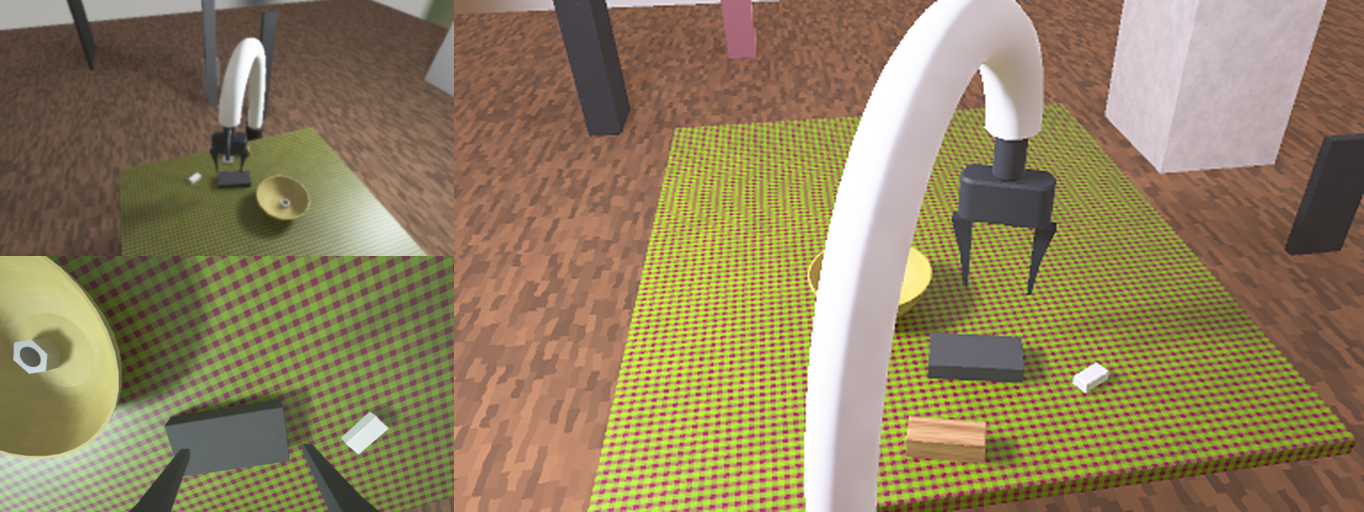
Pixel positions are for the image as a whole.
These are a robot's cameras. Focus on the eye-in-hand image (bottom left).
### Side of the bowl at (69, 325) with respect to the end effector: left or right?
Left.

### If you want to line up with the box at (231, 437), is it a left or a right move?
Left.

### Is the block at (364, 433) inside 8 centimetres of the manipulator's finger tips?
No.

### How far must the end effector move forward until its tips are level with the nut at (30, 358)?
10 centimetres.

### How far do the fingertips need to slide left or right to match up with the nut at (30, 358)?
23 centimetres left.

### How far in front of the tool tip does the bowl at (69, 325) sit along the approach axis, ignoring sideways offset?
10 centimetres.

